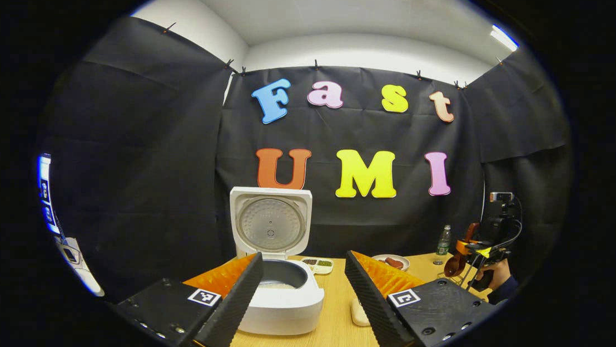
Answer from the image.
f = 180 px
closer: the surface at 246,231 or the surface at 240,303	the surface at 240,303
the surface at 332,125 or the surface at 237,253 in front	the surface at 237,253
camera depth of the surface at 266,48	61.4 in
